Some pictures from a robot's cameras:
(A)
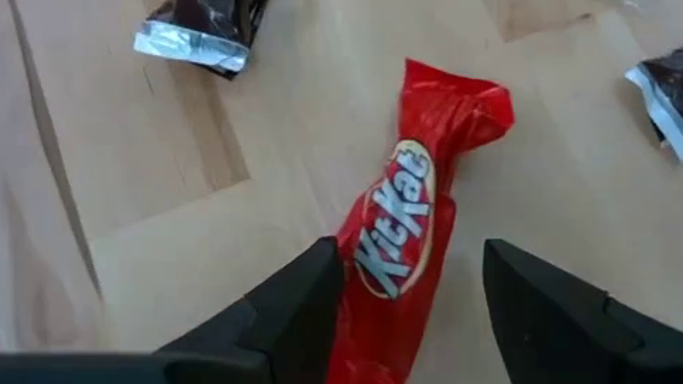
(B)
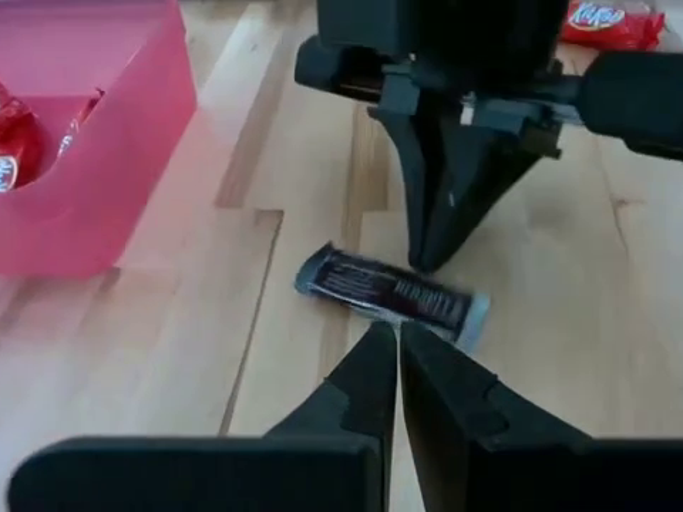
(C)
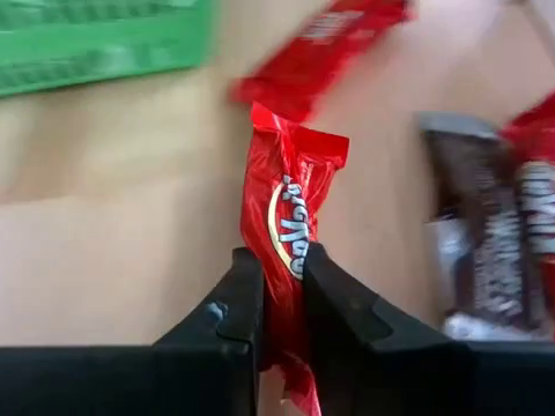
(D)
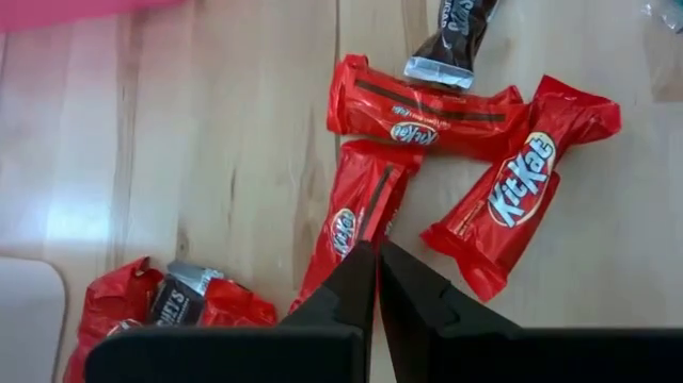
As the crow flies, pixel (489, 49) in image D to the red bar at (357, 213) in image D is 9.7 centimetres.
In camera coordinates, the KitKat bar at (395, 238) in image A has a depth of 9.7 centimetres.
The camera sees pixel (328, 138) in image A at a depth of 12.8 centimetres.
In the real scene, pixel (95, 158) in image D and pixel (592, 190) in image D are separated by 25.2 centimetres, point to point.
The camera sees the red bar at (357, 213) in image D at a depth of 14.1 centimetres.
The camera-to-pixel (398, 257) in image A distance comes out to 9.7 centimetres.
